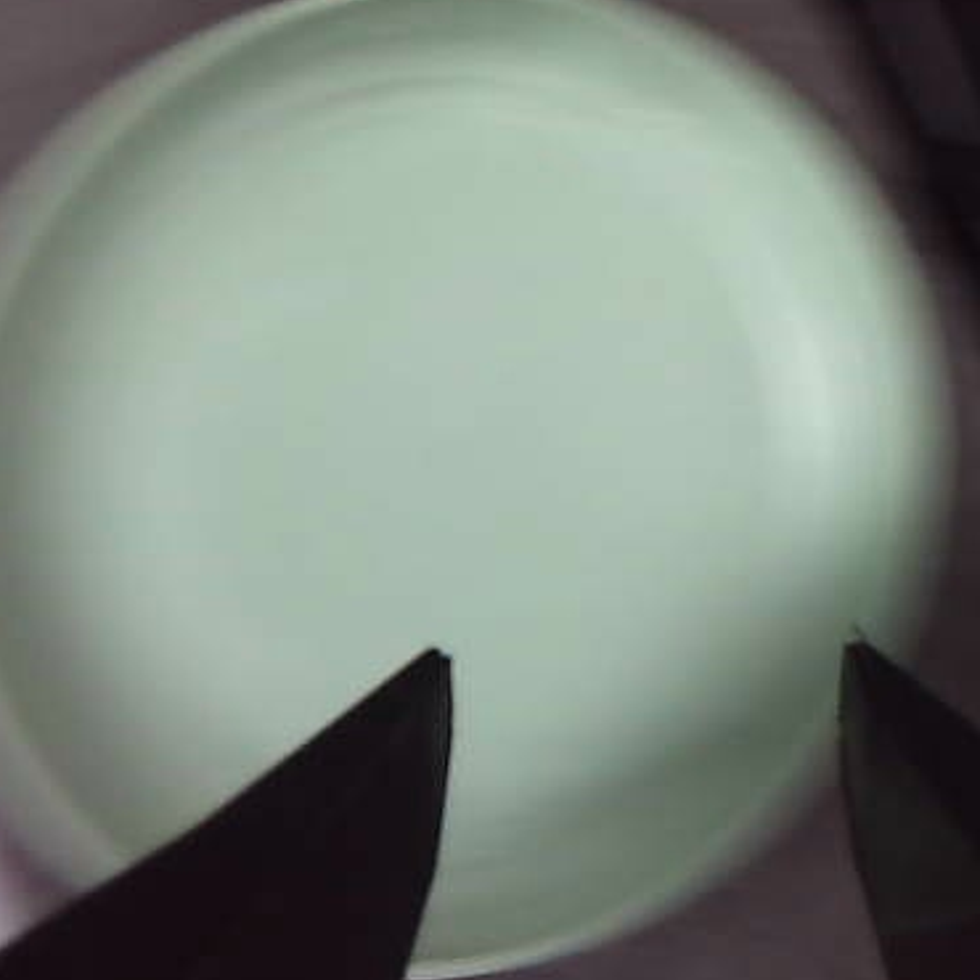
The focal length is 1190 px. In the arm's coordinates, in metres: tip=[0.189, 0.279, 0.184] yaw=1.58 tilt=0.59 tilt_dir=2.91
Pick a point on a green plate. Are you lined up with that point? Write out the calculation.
Green plate: pixel (454, 313)
Where the gripper would land: (535, 664)
Gap right in the image ≈ -0.021 m
Gap up in the image ≈ 0.080 m
Image right, in the arm's axes = (cos(yaw), sin(yaw)) = (cos(1.58), sin(1.58)) = (-0.009, 1.000)
Image up, in the arm's axes = (-sin(yaw), cos(yaw)) = (-1.000, -0.009)
Move = gap right · image right + gap up · image up = -0.021 · (-0.009, 1.000) + 0.080 · (-1.000, -0.009) = (-0.080, -0.022) m
Goal = tip + move = (0.189, 0.279) + (-0.080, -0.022) = (0.109, 0.257) m
Distance to move = √((-0.080)² + (-0.022)²) = 0.083 m
Lined up (within 0.02 m)? 0.083 ≥ 0.02, so no
